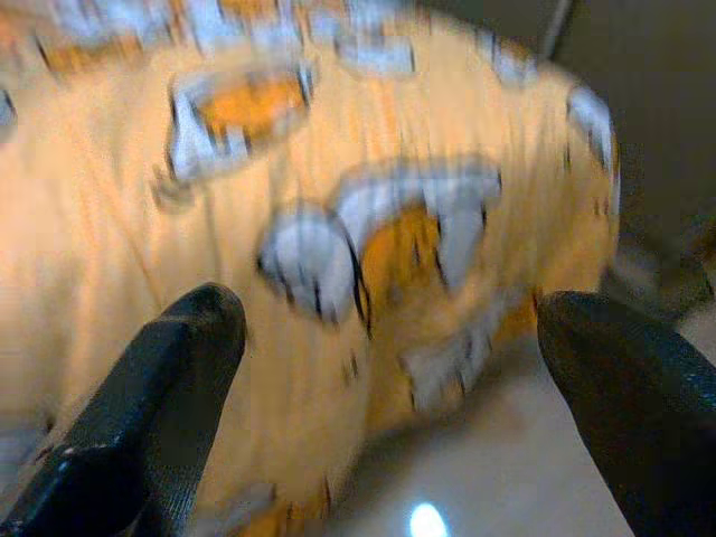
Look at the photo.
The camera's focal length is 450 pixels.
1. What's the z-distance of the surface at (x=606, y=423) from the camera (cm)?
8.0 centimeters.
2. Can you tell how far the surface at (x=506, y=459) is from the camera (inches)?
35.3 inches.
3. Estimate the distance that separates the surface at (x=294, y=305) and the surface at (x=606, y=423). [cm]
35.7 centimeters.
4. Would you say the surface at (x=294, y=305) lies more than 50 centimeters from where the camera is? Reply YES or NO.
NO.
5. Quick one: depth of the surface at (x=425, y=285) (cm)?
53.7 centimeters.
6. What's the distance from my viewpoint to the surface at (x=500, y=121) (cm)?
59.1 centimeters.
